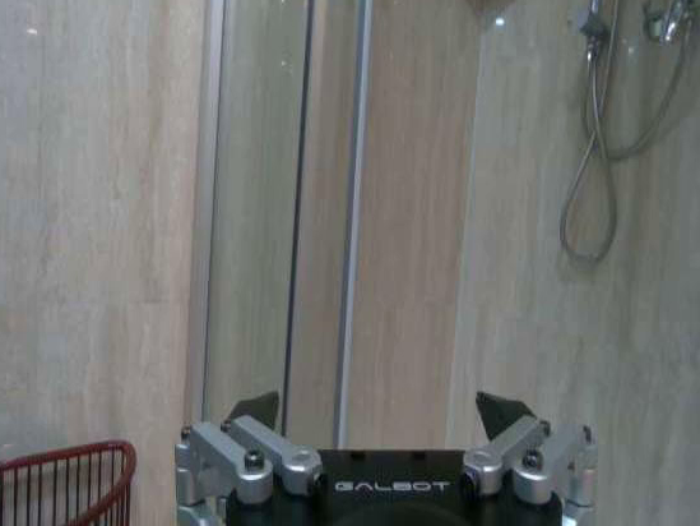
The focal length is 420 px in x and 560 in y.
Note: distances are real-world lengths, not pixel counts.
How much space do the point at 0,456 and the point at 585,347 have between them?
128.2 cm

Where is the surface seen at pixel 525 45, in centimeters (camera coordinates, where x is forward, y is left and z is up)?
(124.9, -53.1, 49.1)

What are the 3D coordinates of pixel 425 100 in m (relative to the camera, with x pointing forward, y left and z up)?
(1.264, -0.228, 0.370)

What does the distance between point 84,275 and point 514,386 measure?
3.632 feet

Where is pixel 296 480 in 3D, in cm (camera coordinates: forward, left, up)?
(13.1, 1.7, -5.1)

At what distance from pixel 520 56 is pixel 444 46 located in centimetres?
23.2

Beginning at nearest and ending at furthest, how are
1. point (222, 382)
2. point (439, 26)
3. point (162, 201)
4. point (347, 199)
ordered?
point (347, 199) < point (162, 201) < point (222, 382) < point (439, 26)

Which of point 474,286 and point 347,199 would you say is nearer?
point 347,199

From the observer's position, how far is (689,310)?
2.969ft

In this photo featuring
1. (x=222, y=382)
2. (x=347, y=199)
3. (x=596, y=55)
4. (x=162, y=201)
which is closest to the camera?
(x=347, y=199)

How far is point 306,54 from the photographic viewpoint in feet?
1.926

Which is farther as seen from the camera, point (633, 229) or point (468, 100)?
point (468, 100)

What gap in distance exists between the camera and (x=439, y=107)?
129.8cm

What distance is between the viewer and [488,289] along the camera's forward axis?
1.303 meters

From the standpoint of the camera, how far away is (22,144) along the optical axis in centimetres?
73.5

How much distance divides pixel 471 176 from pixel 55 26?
1.123 metres

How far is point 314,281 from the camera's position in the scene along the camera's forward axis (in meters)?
0.582

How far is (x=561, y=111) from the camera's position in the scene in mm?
1152

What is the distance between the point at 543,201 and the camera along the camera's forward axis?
1.178 metres

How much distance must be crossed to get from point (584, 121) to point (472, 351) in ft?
1.953

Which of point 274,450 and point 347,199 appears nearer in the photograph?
point 274,450

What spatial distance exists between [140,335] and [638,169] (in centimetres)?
117.2

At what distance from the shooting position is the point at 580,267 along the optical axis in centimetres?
109.0
